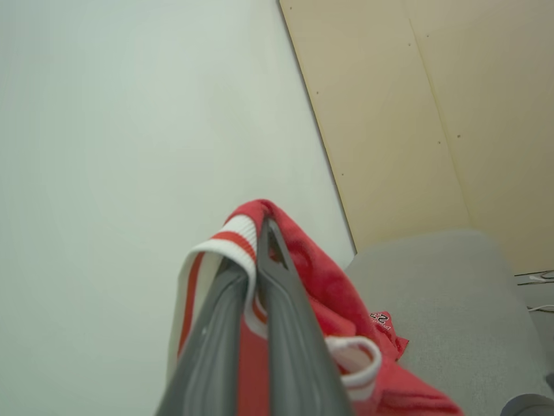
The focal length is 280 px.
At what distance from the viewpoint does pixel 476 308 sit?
0.630 metres

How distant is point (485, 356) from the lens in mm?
502

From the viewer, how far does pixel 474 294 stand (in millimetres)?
679

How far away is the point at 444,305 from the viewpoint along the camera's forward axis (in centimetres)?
66.9

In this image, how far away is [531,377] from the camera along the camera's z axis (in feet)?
1.461

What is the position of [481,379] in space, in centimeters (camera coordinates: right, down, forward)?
(31.7, 26.7, 46.2)

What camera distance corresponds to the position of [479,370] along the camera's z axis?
480mm

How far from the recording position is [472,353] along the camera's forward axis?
1.690 ft

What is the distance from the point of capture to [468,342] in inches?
21.34

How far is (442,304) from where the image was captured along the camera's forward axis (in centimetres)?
67.5

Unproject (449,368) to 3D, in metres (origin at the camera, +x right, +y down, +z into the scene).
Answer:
(0.290, 0.270, 0.502)

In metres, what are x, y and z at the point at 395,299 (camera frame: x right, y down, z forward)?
(0.302, 0.235, 0.762)
